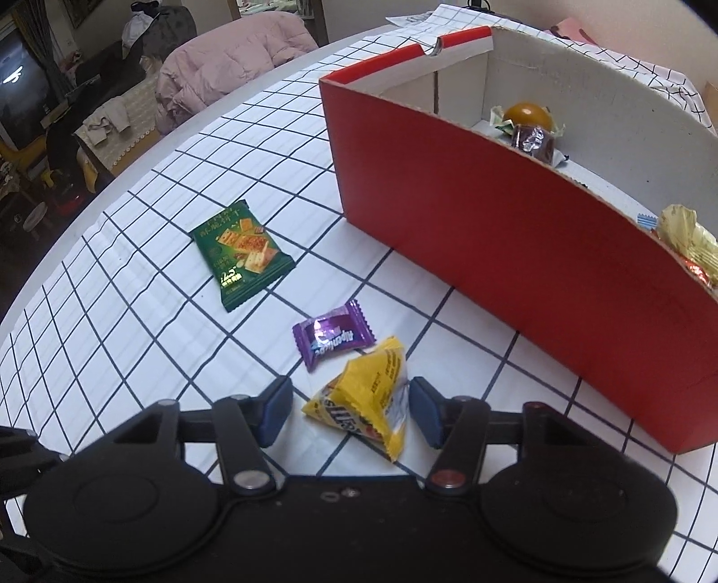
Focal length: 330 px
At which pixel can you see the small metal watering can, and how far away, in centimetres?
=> This photo doesn't show any small metal watering can.
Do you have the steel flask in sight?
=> No
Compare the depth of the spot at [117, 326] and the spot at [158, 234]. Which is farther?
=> The spot at [158, 234]
